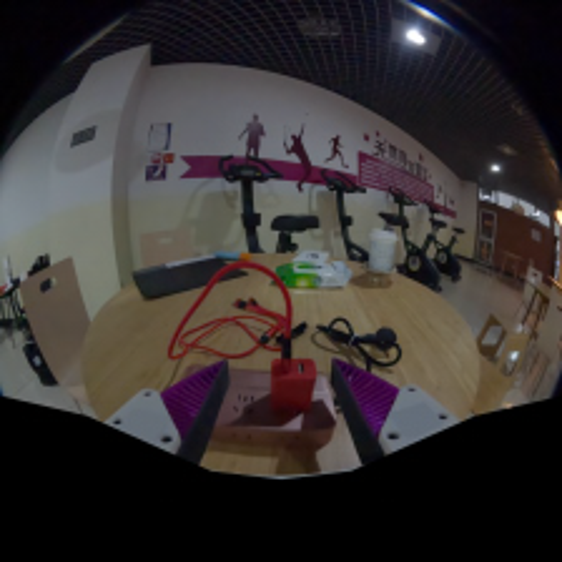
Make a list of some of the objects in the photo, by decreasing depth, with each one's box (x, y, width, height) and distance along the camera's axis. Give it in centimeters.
1. exercise bike: [424, 201, 40, 80]; 347.9 cm
2. exercise bike: [379, 188, 63, 103]; 290.3 cm
3. exercise bike: [321, 171, 48, 90]; 212.3 cm
4. exercise bike: [218, 156, 101, 97]; 120.7 cm
5. white plastic bottle: [369, 228, 27, 45]; 57.2 cm
6. red cable: [243, 299, 43, 22]; 44.9 cm
7. black power cord: [316, 316, 85, 55]; 29.1 cm
8. red charger: [271, 359, 45, 52]; 16.5 cm

